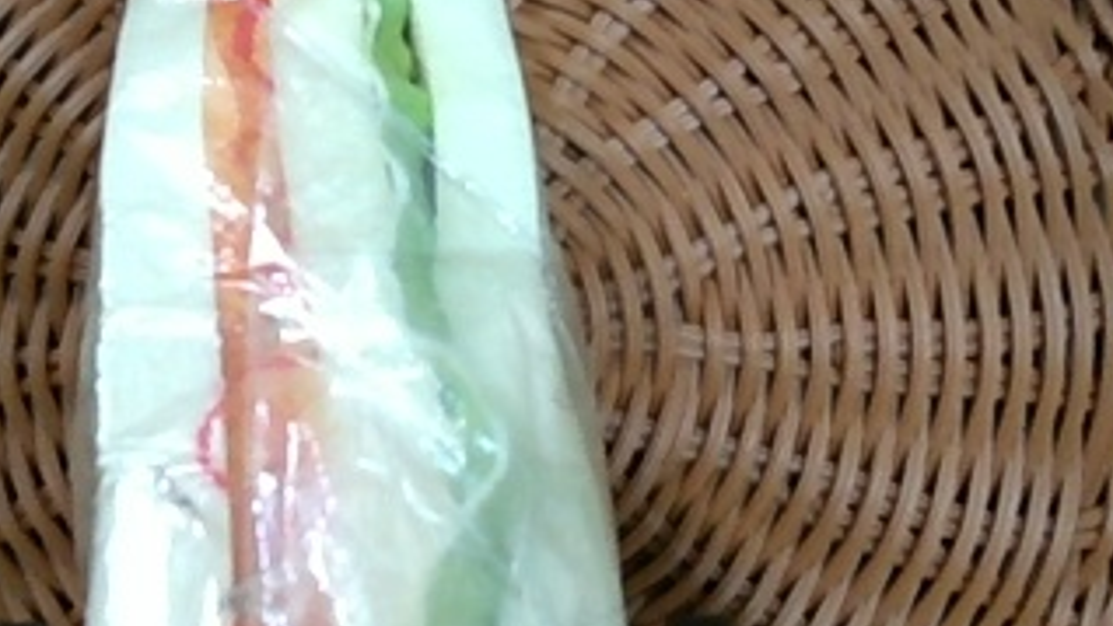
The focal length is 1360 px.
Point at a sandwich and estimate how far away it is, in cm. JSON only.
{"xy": [351, 463], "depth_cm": 12.6}
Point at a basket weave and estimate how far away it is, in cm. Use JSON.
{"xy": [999, 183], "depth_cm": 19.6}
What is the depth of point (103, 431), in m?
0.130
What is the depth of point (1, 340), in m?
0.210
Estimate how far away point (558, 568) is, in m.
0.126
